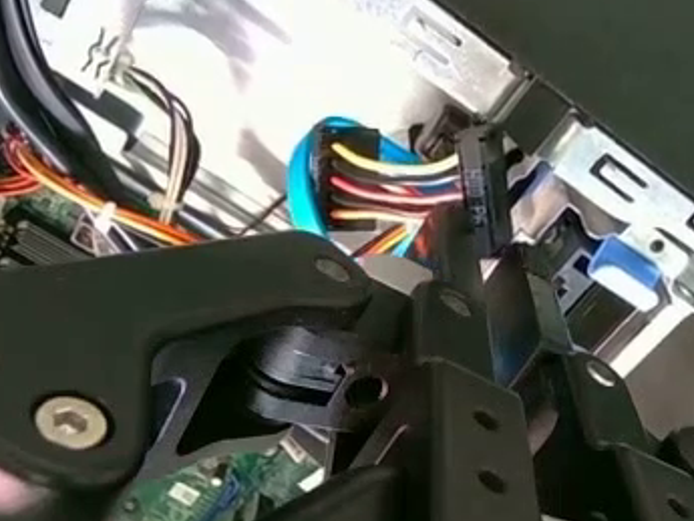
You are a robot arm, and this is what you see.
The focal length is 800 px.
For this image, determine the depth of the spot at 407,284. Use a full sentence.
The spot at 407,284 sits 129mm from the camera.
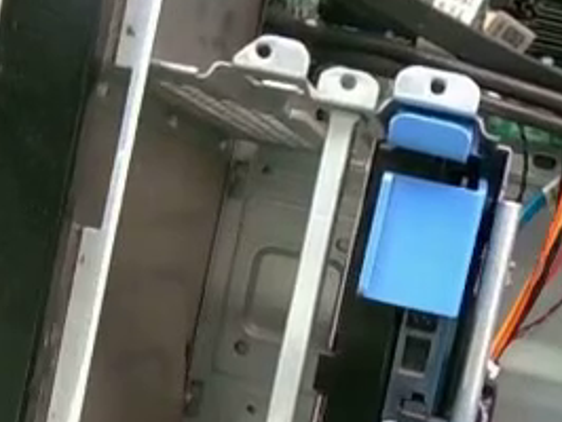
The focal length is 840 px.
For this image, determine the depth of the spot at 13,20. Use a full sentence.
The spot at 13,20 sits 169mm from the camera.
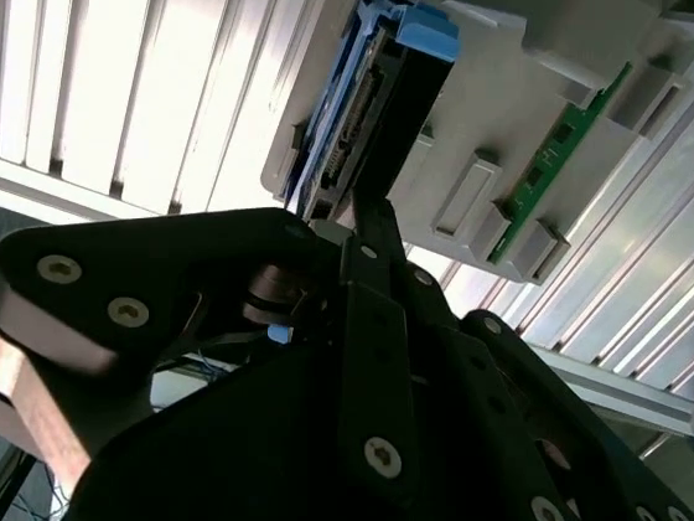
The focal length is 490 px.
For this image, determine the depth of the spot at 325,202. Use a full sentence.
The spot at 325,202 sits 160mm from the camera.
